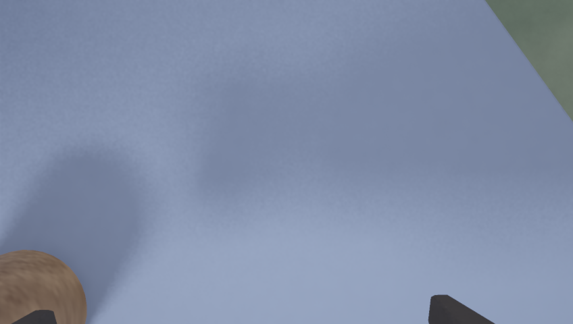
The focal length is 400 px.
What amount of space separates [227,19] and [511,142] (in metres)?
0.119

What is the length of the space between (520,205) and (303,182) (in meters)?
0.084

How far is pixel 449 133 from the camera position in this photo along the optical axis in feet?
0.506

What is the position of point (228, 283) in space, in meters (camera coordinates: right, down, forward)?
(-0.022, 0.046, 0.152)

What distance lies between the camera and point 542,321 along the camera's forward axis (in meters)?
0.154

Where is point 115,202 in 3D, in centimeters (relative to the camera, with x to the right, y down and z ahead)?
(-6.5, 1.5, 15.2)

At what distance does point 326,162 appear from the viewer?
0.503ft

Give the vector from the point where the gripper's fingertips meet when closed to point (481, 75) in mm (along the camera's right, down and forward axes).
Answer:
(85, -70, 58)

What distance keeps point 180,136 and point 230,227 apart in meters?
0.039

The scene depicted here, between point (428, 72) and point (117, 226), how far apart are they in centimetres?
13.2

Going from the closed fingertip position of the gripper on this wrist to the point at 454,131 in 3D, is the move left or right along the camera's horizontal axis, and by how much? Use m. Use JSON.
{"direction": "right", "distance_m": 0.075}

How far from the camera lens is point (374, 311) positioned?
153 millimetres

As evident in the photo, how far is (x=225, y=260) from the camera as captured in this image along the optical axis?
15.2 centimetres

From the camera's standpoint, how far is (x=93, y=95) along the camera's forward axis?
0.500ft

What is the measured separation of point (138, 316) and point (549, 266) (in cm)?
15.7

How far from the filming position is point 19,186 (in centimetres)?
15.2

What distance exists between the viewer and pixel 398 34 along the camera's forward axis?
155 mm

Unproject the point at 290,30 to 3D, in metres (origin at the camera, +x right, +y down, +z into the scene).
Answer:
(0.001, -0.051, 0.154)

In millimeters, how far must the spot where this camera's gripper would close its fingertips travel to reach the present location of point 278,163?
67

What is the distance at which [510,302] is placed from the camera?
15.4cm

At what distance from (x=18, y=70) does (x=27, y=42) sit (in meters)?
0.011
